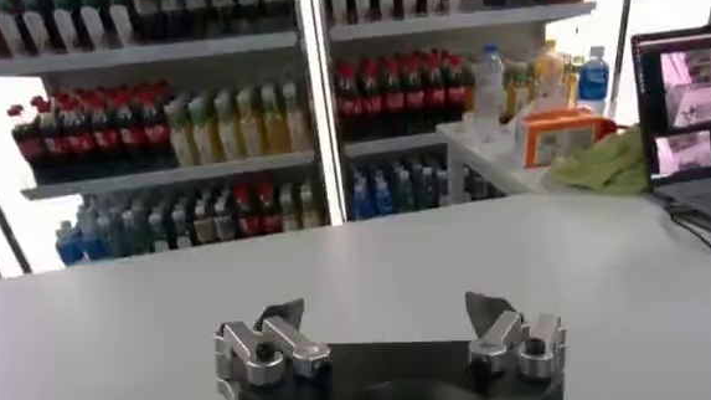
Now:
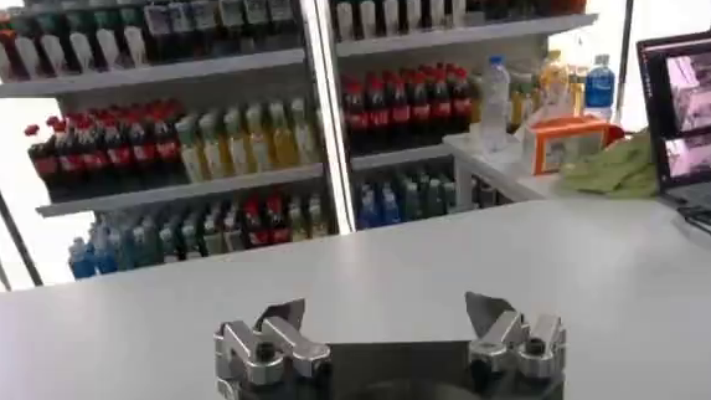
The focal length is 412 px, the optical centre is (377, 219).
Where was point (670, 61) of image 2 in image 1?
[664, 57]
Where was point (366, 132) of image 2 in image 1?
[359, 118]
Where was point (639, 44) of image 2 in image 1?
[634, 38]
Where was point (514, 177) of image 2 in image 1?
[506, 169]
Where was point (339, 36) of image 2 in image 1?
[332, 19]
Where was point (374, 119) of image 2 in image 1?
[367, 106]
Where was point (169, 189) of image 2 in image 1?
[158, 173]
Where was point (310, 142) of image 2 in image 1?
[302, 127]
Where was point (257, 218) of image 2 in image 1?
[248, 203]
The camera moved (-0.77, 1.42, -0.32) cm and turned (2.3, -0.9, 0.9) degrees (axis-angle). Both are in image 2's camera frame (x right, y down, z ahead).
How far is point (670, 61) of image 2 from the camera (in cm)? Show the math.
In image 1: (664, 57)
Lens distortion: small
Corrected for the turn = (664, 57) rotated by (-2.3, 0.9, -0.9) degrees = (667, 70)
Shift in y = 70 - 61 = 9 px, too small to triangulate
Depth ≈ 64.7 cm
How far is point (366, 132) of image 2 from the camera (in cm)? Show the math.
In image 1: (359, 118)
Lens distortion: small
Corrected for the turn = (359, 118) rotated by (-2.3, 0.9, -0.9) degrees = (364, 136)
Shift in y = 136 - 132 = 4 px, too small to triangulate
Depth ≈ 136.4 cm
